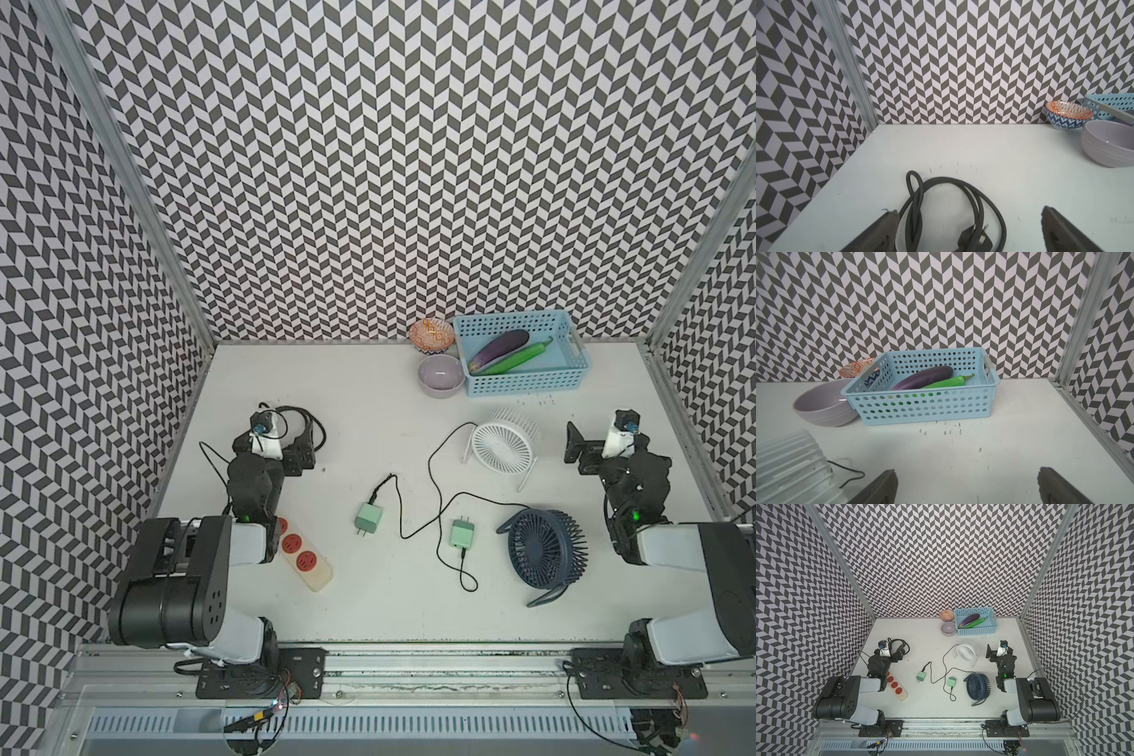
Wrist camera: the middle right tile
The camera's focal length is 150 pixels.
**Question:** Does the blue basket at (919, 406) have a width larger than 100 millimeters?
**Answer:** yes

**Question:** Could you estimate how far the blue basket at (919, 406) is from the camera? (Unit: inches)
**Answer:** 11.4

